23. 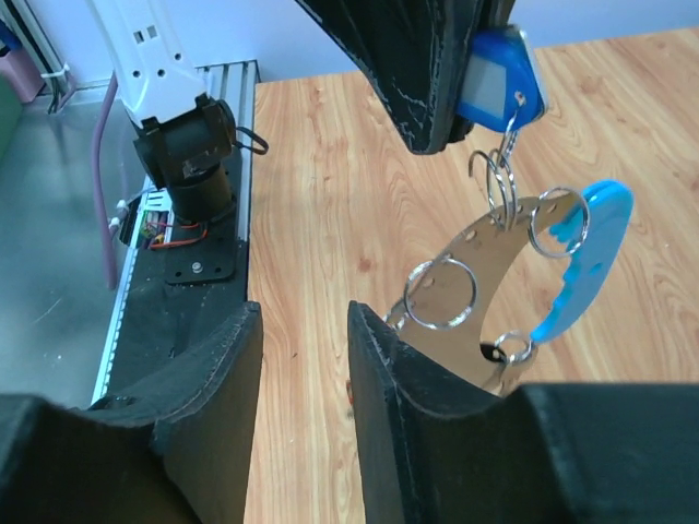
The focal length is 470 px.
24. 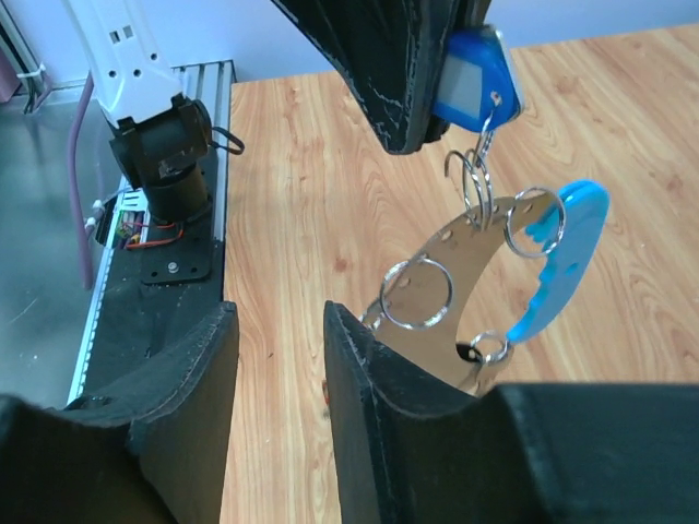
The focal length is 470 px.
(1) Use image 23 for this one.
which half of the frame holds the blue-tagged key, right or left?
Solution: right
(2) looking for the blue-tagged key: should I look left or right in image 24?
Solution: right
